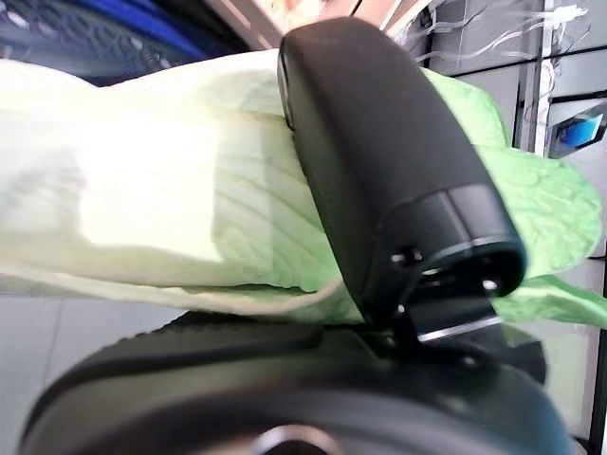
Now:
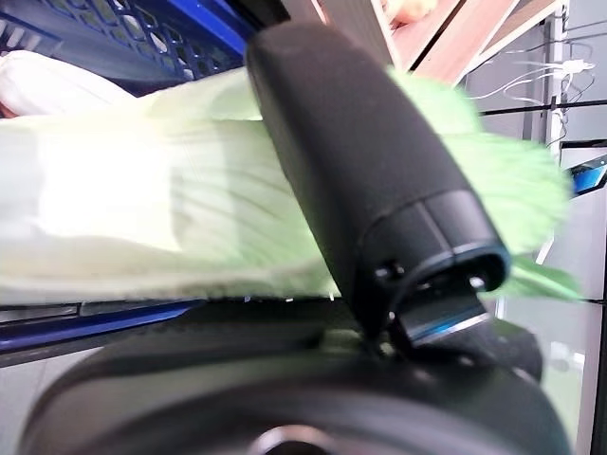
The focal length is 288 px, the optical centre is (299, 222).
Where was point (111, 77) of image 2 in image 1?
[77, 74]
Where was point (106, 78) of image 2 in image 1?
[74, 74]
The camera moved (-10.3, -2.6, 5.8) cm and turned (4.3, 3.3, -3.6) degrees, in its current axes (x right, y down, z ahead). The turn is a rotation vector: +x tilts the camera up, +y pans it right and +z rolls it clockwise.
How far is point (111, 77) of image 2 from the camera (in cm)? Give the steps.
Match in image 1: (77, 74)
Lens distortion: small
With the camera's turn undone = (77, 74) rotated by (-4.3, -3.3, 3.6) degrees = (68, 80)
Disparity in x = 68 - 111 = -43 px
Pixels from centre = 68 - 299 = -231 px
Depth = (focal length * move right - pixels from centre * move ahead) / disparity = (288 * (-10.3) - (-231) * 5.8) / (-43) = (-2966.4 - (-1339.8)) / (-43) = -1626.6 / (-43) = 37.8 cm
